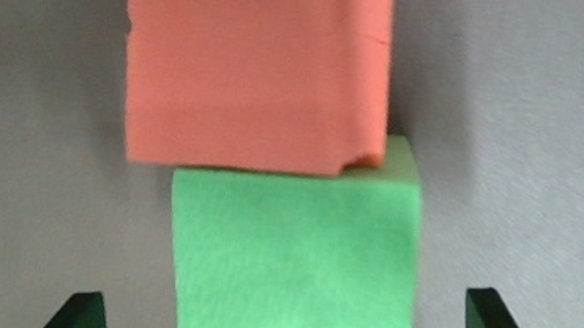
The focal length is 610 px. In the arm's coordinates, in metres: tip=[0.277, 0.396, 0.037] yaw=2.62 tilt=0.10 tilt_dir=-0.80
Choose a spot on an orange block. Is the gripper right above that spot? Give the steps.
Orange block: pixel (256, 41)
Spot straight below the gripper: (287, 297)
Offset right in the picture ≈ -0.003 m
Offset up in the picture ≈ 0.070 m
Picture right, in the arm's axes = (cos(yaw), sin(yaw)) = (cos(2.62), sin(2.62)) = (-0.867, 0.498)
Picture up, in the arm's axes = (-sin(yaw), cos(yaw)) = (-0.498, -0.867)
Move = offset right * picture right + offset up * picture up = -0.003 * (-0.867, 0.498) + 0.070 * (-0.498, -0.867) = (-0.032, -0.062) m
Goal = tip + move = (0.277, 0.396) + (-0.032, -0.062) = (0.245, 0.334) m
Length of the move = sqrt((-0.032)^2 + (-0.062)^2) = 0.070 m
Lined up (within 0.02 m)? 0.070 >= 0.02, so no
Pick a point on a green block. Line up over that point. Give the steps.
Green block: pixel (294, 294)
Spot straight below the gripper: (287, 297)
Offset right in the picture ≈ 0.004 m
Offset up in the picture ≈ 0.008 m
Picture right, in the arm's axes = (cos(yaw), sin(yaw)) = (cos(2.62), sin(2.62)) = (-0.867, 0.498)
Picture up, in the arm's axes = (-sin(yaw), cos(yaw)) = (-0.498, -0.867)
Move = offset right * picture right + offset up * picture up = 0.004 * (-0.867, 0.498) + 0.008 * (-0.498, -0.867) = (-0.007, -0.005) m
Goal = tip + move = (0.277, 0.396) + (-0.007, -0.005) = (0.270, 0.391) m
Length of the move = sqrt((-0.007)^2 + (-0.005)^2) = 0.009 m
Lined up before the move (within 0.02 m)? 0.009 < 0.02, so yes
